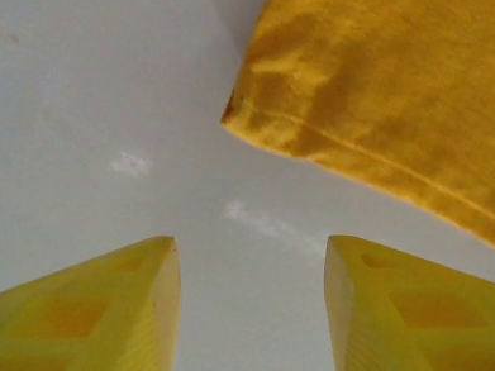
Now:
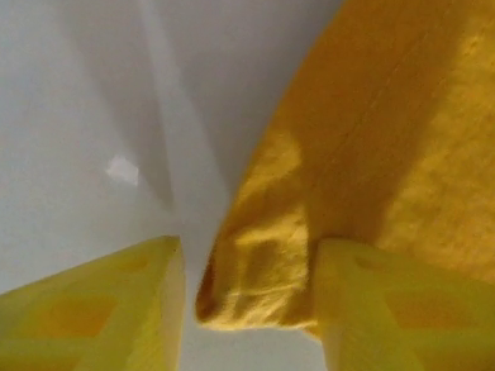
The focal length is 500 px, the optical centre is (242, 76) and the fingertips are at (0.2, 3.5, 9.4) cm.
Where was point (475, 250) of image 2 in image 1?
[440, 75]
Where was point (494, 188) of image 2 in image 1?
[450, 21]
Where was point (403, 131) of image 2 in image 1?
out of view
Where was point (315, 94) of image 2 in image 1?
out of view
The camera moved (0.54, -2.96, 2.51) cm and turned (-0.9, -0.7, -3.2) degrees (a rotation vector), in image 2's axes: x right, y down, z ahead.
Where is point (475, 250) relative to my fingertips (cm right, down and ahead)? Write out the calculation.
Match in image 1: (440, 75)
Lens distortion: small
With the camera's turn undone = (440, 75) rotated by (0.9, 0.7, 3.2) degrees = (447, 78)
Parallax in y = 78 − 250 = -172 px
Pixels from centre = 78 − 76 = 2 px
Depth = (focal length × move down − pixels from centre × move ahead) / parallax = (500 × (-2.96) − 2 × 2.51) / (-172) = (-1480 − 5.02) / (-172) = -1485.02 / (-172) = 8.6 cm
Right of the camera = (x − centre x) × depth / focal length = (475 − 242) × 8.6 / 500 = 4.0 cm
Down from the camera = (y − centre y) × depth / focal length = (250 − 76) × 8.6 / 500 = 3.0 cm
From the fingertips = (right, down, depth) − fingertips = (4.0, 3.0, 8.6) − (0.2, 3.5, 9.4) = (3.8, -0.5, -0.8) cm
If I closed now, would that point be between the fingertips? maybe
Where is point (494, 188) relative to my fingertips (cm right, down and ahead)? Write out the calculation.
Match in image 1: (450, 21)
Lens distortion: small
With the camera's turn undone = (450, 21) rotated by (0.9, 0.7, 3.2) degrees = (461, 25)
Parallax in y = 25 − 188 = -163 px
Pixels from centre = 25 − 76 = -51 px
Depth = (focal length × move down − pixels from centre × move ahead) / parallax = (500 × (-2.96) − (-51) × 2.51) / (-163) = (-1480 − (-128.01)) / (-163) = -1351.99 / (-163) = 8.3 cm
Right of the camera = (x − centre x) × depth / focal length = (494 − 242) × 8.3 / 500 = 4.2 cm
Down from the camera = (y − centre y) × depth / focal length = (188 − 76) × 8.3 / 500 = 1.9 cm
From the fingertips = (right, down, depth) − fingertips = (4.2, 1.9, 8.3) − (0.2, 3.5, 9.4) = (4.0, -1.6, -1.1) cm
If I closed now, would that point be between the fingertips? no
